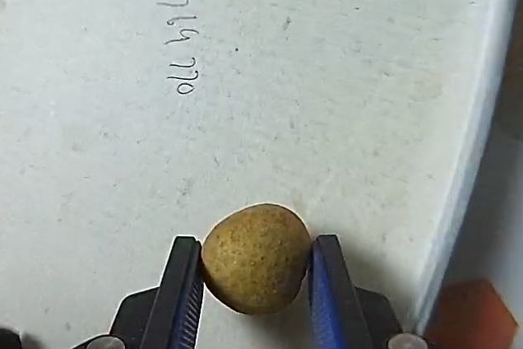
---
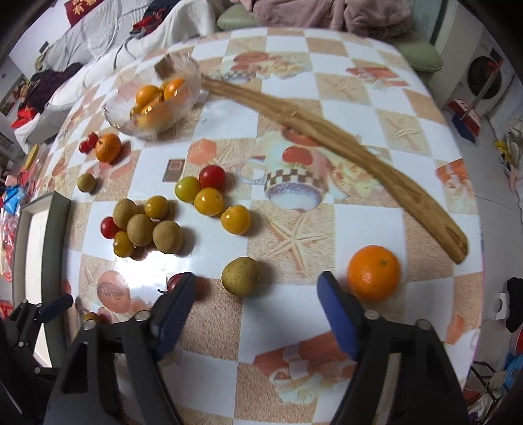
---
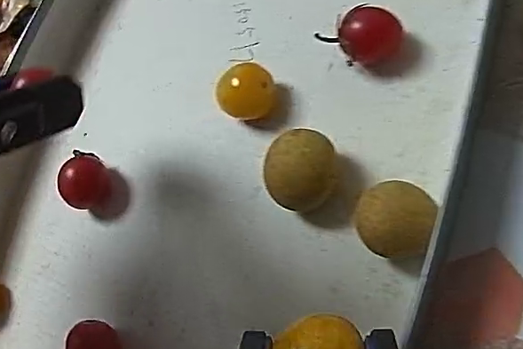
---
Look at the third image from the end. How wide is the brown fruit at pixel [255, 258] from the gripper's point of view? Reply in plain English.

The width across the brown fruit at pixel [255, 258] works out to 2.4 cm.

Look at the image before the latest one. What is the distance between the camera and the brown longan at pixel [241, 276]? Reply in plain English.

The brown longan at pixel [241, 276] is at a depth of 12.1 cm.

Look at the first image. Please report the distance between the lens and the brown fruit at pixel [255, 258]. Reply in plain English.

As far as I can tell, the brown fruit at pixel [255, 258] is 10.7 cm from the camera.

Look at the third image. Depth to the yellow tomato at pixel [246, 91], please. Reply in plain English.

The yellow tomato at pixel [246, 91] sits 19.5 cm from the camera.

